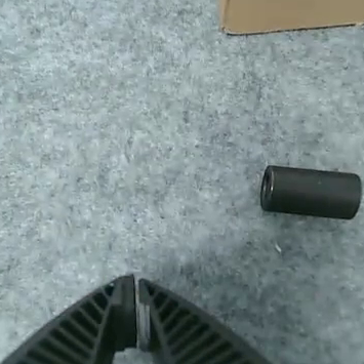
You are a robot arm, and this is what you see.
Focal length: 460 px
grip width for the sleeve at (x=310, y=192) = 0.7 inches.
the sleeve at (x=310, y=192) estimated length = 1.4 inches.
